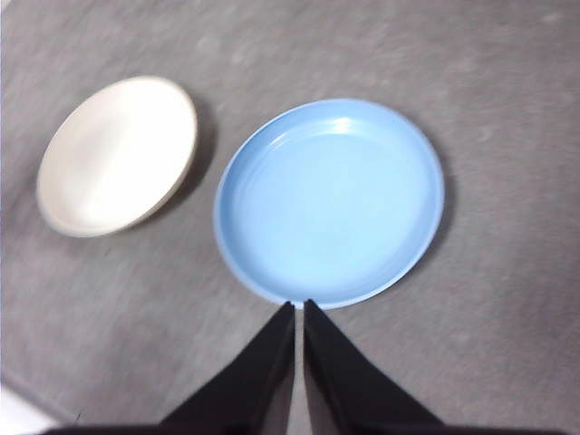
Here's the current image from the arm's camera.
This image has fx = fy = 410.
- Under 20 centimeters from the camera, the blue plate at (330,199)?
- no
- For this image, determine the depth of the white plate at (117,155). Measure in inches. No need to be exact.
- Its depth is about 19 inches.
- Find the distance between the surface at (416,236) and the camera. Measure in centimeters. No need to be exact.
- Looks like 33 centimeters.
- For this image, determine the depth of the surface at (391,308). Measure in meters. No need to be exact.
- I'd say 0.32 meters.
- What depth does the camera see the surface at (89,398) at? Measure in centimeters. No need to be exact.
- 37 centimeters from the camera.
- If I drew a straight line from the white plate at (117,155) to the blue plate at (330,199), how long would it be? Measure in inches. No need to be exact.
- roughly 11 inches
